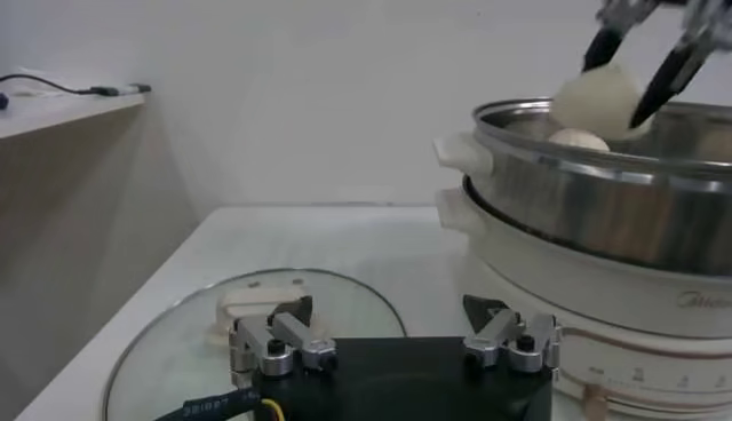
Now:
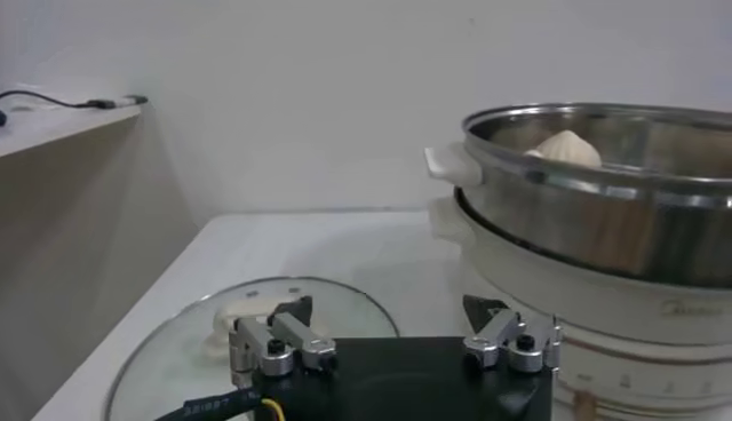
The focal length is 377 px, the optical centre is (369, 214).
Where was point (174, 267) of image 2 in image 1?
[175, 257]
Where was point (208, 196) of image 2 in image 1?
[211, 187]
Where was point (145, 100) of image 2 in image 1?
[149, 89]
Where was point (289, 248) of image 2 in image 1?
[292, 240]
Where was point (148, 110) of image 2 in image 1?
[151, 99]
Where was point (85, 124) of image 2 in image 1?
[87, 110]
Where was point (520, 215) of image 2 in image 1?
[532, 203]
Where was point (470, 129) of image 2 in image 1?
[481, 118]
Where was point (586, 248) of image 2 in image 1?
[600, 236]
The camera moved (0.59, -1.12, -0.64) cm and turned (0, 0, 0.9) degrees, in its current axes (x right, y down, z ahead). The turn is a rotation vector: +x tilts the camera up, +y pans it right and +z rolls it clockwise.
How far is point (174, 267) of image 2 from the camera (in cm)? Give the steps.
Same point in image 1: (175, 257)
Lens distortion: small
With the camera's turn undone = (175, 257) rotated by (0, 0, -0.9) degrees = (176, 260)
Parallax in y = 260 - 267 = -7 px, too small to triangulate
Depth by eye ≈ 54.6 cm
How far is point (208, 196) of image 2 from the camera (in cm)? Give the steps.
Same point in image 1: (211, 187)
Lens distortion: small
With the camera's turn undone = (211, 187) rotated by (0, 0, -0.9) degrees = (211, 189)
Parallax in y = 189 - 196 = -7 px, too small to triangulate
Depth by eye ≈ 69.7 cm
